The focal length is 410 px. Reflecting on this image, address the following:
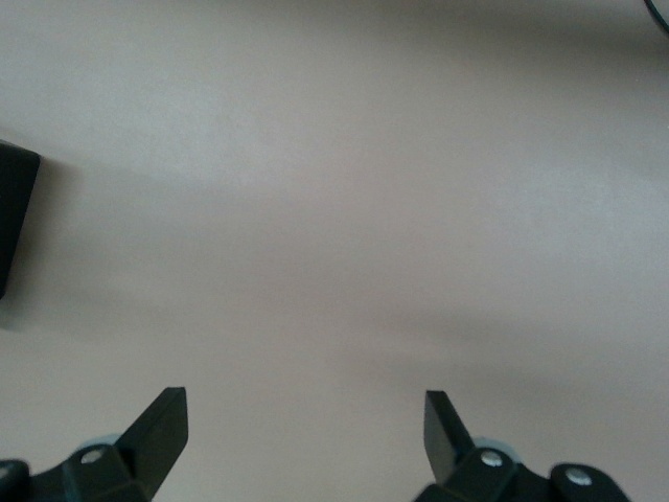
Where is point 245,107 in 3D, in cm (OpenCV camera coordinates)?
(-12.3, -19.4, 53.8)

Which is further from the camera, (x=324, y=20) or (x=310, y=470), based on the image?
(x=310, y=470)

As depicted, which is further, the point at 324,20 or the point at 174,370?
the point at 174,370

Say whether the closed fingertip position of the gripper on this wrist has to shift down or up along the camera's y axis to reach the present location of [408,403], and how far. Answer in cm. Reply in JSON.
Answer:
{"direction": "down", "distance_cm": 15.2}

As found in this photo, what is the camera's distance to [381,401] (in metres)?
0.568

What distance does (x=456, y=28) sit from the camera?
1.731ft

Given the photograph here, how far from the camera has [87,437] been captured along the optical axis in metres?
0.574

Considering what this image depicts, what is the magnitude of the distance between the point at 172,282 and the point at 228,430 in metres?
0.224

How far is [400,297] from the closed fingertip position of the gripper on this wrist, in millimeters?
405

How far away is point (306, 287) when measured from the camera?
55.7cm

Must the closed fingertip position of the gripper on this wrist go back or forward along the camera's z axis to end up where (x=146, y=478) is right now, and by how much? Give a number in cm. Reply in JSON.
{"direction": "back", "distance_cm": 3.8}

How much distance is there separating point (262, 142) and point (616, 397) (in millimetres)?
606

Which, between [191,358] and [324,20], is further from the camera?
[191,358]

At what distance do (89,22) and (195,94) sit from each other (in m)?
0.169

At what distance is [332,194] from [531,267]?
0.950 ft

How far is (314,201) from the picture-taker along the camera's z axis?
548 millimetres

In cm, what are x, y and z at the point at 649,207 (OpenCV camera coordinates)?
(42.4, -6.1, 54.3)

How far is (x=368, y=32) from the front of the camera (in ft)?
1.736

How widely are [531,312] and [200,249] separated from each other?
1.526 feet

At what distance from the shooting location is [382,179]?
21.44 inches

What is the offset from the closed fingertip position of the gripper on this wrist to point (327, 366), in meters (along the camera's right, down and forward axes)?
(-0.002, 0.099, 0.401)

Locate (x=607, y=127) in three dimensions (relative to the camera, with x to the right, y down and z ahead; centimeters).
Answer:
(36.2, -16.8, 53.5)

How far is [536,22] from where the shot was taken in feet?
1.724

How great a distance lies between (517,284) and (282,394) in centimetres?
36.1

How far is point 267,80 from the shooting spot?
535 millimetres
